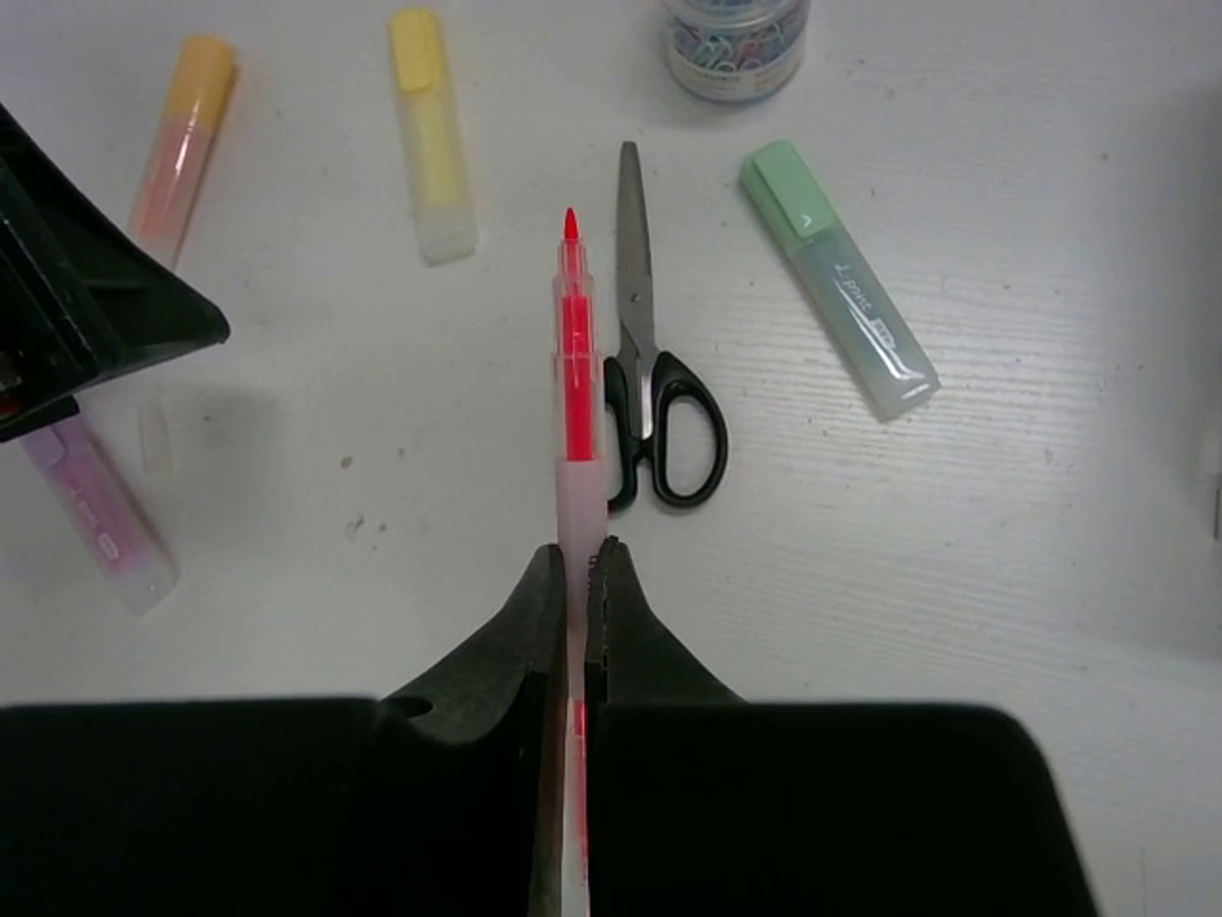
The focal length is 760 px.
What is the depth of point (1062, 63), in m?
0.296
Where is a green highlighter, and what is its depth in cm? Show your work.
Position in the image: (842, 277)
Edges: (760, 148), (914, 407)
Apparent size = √((914 − 760)² + (407 − 148)²) = 301 px
Actual size ≈ 11.6 cm
Distance from the camera = focal length × actual size ÷ apparent size = 760 × 11.6 ÷ 301 = 29.3 cm
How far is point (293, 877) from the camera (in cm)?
3.0
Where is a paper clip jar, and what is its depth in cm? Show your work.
Position in the image: (736, 41)
Edges: (667, 52), (800, 52)
Apparent size = 800 − 667 = 133 px
Actual size ≈ 5.3 cm
Distance from the camera = focal length × actual size ÷ apparent size = 760 × 5.3 ÷ 133 = 30.3 cm
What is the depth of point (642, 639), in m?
0.095
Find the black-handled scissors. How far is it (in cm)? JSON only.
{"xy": [652, 390], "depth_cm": 29.2}
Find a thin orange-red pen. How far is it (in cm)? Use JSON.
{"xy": [575, 356], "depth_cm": 14.7}
